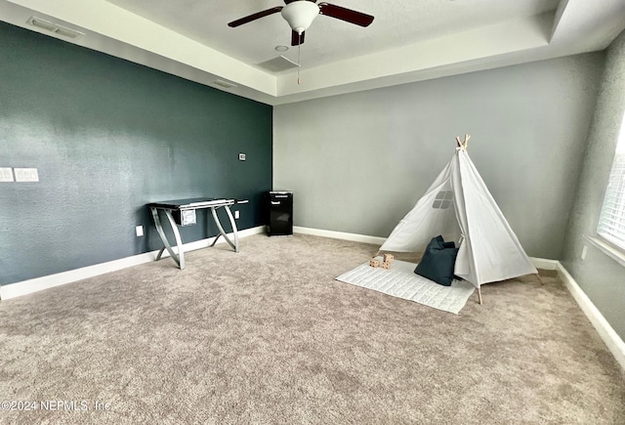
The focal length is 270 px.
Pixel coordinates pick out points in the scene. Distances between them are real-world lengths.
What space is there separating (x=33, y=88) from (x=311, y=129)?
3.32 metres

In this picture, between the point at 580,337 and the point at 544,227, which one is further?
the point at 544,227

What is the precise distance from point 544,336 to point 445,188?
1.60m

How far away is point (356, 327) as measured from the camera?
1965 millimetres

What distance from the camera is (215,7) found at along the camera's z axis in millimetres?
2486

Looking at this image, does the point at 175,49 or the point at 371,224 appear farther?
the point at 371,224

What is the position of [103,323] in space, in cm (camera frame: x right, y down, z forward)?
(-151, 80, 197)

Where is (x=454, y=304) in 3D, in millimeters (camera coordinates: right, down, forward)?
(1199, 775, 2309)

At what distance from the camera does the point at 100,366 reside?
1536 mm

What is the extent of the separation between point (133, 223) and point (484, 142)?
4.29 m

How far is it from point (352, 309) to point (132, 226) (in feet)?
8.76

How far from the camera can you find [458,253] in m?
2.63

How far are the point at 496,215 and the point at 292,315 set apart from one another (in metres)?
2.17

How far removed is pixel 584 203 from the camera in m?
2.65

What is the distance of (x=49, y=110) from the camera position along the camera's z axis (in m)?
2.52

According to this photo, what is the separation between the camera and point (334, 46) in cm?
326

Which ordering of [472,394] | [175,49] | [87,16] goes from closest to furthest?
[472,394] → [87,16] → [175,49]

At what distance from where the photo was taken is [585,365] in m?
1.59

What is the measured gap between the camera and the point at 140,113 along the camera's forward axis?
10.4ft

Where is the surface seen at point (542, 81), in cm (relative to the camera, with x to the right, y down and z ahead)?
(250, -142, 297)

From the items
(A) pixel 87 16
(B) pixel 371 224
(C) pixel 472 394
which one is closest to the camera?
(C) pixel 472 394

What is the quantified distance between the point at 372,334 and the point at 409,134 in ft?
9.48

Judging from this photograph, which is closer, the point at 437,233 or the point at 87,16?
the point at 87,16
